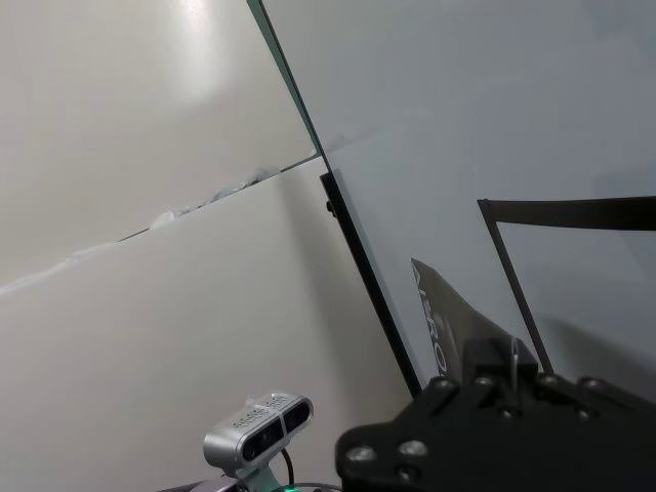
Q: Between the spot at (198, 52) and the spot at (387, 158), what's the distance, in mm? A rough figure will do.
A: 769
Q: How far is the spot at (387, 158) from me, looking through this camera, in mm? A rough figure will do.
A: 610
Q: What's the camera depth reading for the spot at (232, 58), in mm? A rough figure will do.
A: 1241
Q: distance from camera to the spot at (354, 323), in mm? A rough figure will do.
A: 1122
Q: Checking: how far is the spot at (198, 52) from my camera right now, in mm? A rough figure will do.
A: 1237
